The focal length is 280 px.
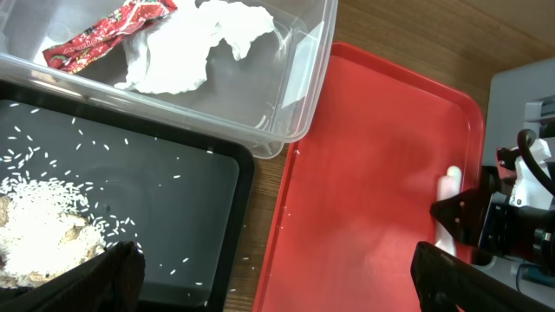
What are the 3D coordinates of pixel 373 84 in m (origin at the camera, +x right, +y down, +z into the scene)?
(0.132, -0.101, 0.391)

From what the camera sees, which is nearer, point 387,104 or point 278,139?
point 278,139

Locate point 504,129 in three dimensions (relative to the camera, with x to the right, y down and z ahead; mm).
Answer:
(341, -41, 420)

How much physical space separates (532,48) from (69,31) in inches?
28.10

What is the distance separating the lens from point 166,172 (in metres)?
0.30

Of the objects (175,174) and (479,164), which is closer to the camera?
(175,174)

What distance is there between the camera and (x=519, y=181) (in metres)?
0.30

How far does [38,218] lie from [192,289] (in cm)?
16.0

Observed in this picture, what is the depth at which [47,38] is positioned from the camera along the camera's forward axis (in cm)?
28.2

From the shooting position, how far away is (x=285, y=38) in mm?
354

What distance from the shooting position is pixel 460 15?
46.0 cm

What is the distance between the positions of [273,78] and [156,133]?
150mm

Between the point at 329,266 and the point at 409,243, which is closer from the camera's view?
the point at 329,266

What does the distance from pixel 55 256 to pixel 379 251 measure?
358 millimetres

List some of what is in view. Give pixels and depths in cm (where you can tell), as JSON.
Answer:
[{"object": "red wrapper", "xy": [105, 30], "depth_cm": 27.6}, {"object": "clear tub", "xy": [295, 96]}, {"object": "black tray", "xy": [174, 199], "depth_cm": 30.0}]

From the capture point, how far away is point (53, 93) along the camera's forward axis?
26.5cm

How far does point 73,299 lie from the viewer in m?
0.07

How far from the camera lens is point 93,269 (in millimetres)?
72
